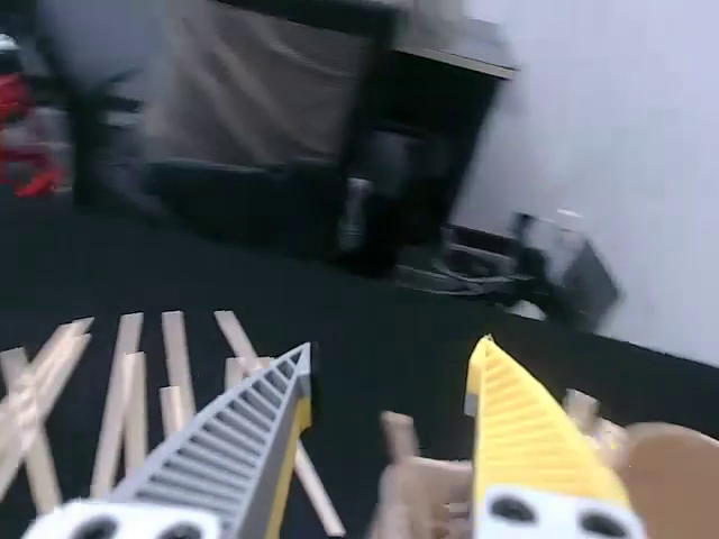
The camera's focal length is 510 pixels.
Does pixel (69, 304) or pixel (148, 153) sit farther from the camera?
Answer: pixel (148, 153)
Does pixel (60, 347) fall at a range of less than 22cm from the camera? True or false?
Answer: false
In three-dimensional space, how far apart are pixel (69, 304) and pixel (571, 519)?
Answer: 41.5cm
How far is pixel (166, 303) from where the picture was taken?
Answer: 42.0cm
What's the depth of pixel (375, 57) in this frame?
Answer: 59.8cm
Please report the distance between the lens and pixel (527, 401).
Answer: 10.1cm
